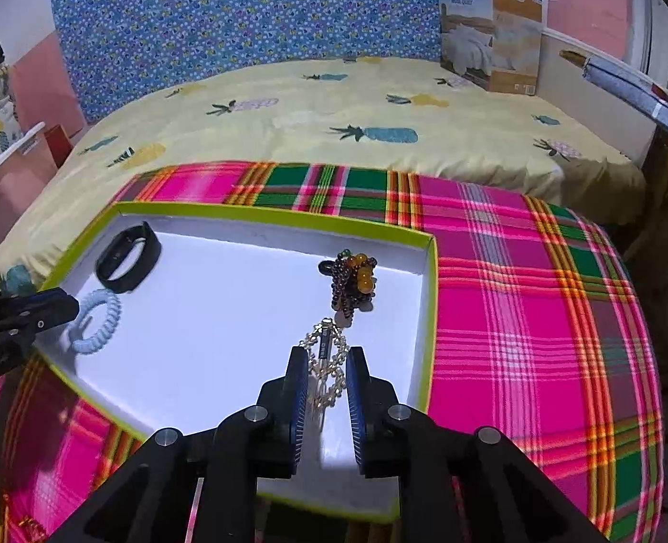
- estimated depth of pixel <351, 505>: 4 inches
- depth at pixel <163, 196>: 11 inches
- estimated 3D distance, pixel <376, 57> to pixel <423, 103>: 26 inches
